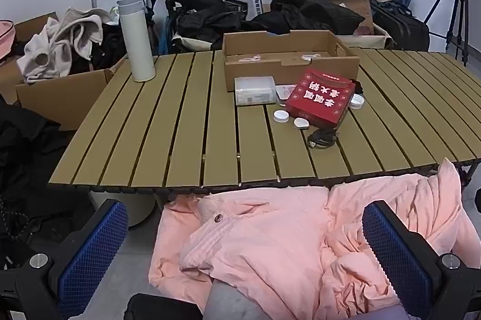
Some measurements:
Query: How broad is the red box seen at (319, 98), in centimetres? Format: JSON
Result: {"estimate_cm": 10.7}
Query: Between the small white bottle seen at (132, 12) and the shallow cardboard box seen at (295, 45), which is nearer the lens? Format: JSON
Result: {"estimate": "small white bottle"}
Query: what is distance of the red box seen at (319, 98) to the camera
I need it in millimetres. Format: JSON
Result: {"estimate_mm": 504}
